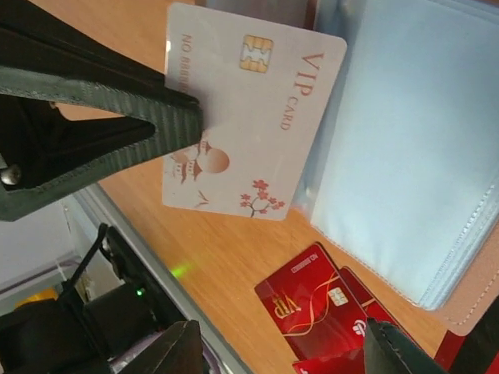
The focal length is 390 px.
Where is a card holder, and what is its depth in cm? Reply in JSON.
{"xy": [461, 84], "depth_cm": 10.0}
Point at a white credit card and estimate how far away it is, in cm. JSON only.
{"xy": [261, 77], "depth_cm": 12.5}
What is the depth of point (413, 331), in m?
0.161
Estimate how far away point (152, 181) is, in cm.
31.5
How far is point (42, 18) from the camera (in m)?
0.122
